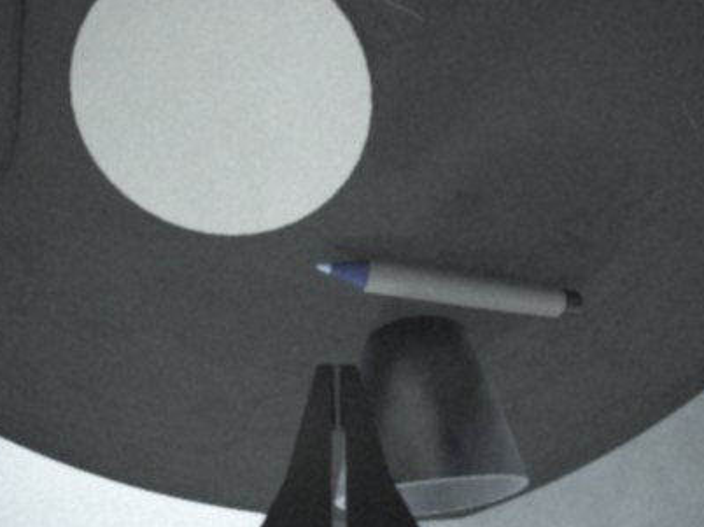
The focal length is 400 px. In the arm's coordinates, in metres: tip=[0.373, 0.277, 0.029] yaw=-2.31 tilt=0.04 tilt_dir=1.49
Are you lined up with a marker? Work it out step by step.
Marker: at (456, 288)
Going straight down, the gripper lands at: (339, 266)
Error right in the image ≈ 0.045 m
Error up in the image ≈ 0.001 m
Image right, in the arm's axes = (cos(yaw), sin(yaw)) = (cos(-2.31), sin(-2.31)) = (-0.674, -0.739)
Image up, in the arm's axes = (-sin(yaw), cos(yaw)) = (0.739, -0.674)
Move = error right × image right + error up × image up = 0.045 × (-0.674, -0.739) + 0.001 × (0.739, -0.674) = (-0.030, -0.034) m
New position = tip + move = (0.373, 0.277) + (-0.030, -0.034) = (0.343, 0.243) m
Distance to move = √((-0.030)² + (-0.034)²) = 0.045 m
Lined up (within 0.02 m)? 0.045 ≥ 0.02, so no
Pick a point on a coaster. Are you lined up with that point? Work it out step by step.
Coaster: at (221, 90)
Going straight down, the gripper lands at: (339, 266)
Error right in the image ≈ -0.035 m
Error up in the image ≈ 0.076 m
Image right, in the arm's axes = (cos(yaw), sin(yaw)) = (cos(-2.31), sin(-2.31)) = (-0.674, -0.739)
Image up, in the arm's axes = (-sin(yaw), cos(yaw)) = (0.739, -0.674)
Move = error right × image right + error up × image up = -0.035 × (-0.674, -0.739) + 0.076 × (0.739, -0.674) = (0.080, -0.025) m
New position = tip + move = (0.373, 0.277) + (0.080, -0.025) = (0.453, 0.252) m
Distance to move = √(0.080² + (-0.025)²) = 0.084 m
Lined up (within 0.02 m)? 0.084 ≥ 0.02, so no
